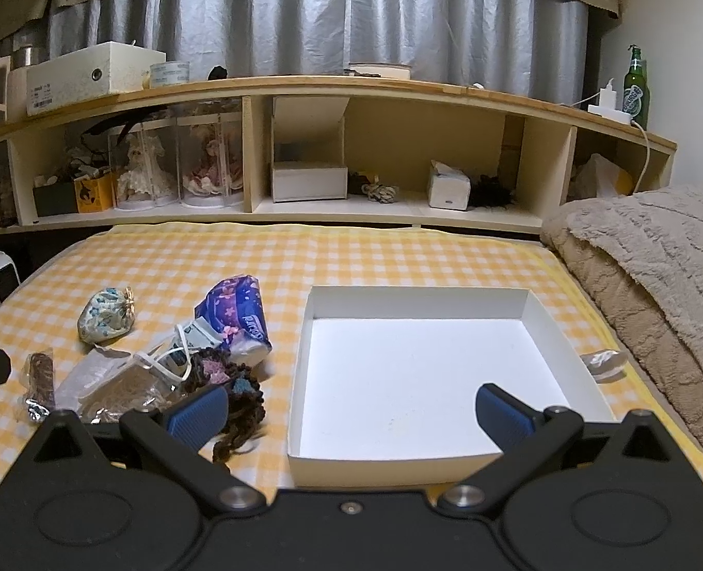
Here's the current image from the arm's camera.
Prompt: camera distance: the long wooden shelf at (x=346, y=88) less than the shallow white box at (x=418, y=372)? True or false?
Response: false

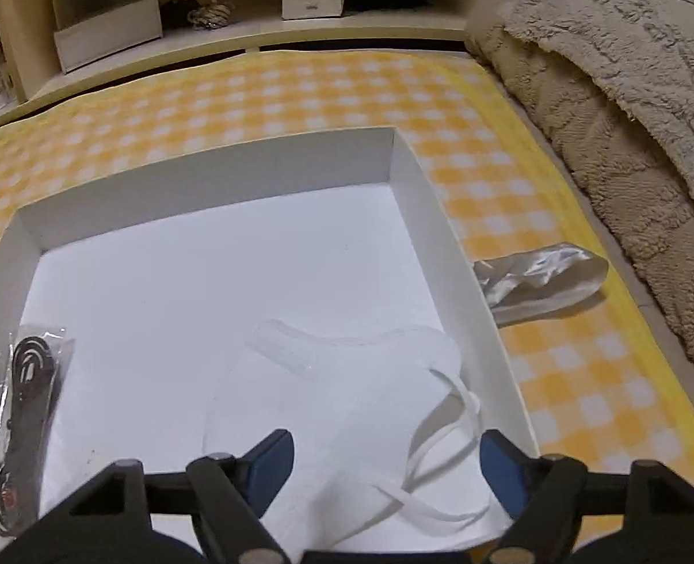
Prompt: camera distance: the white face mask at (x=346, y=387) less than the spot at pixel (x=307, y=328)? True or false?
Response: true

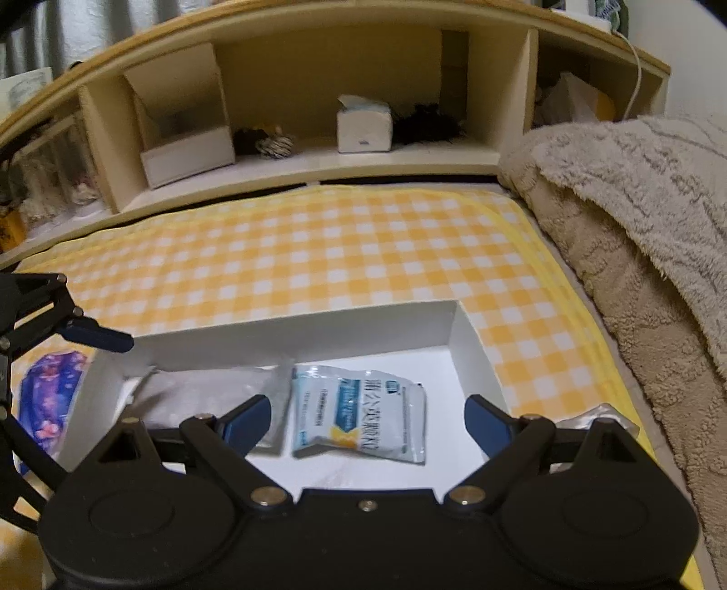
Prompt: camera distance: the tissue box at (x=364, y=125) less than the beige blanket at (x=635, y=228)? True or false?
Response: false

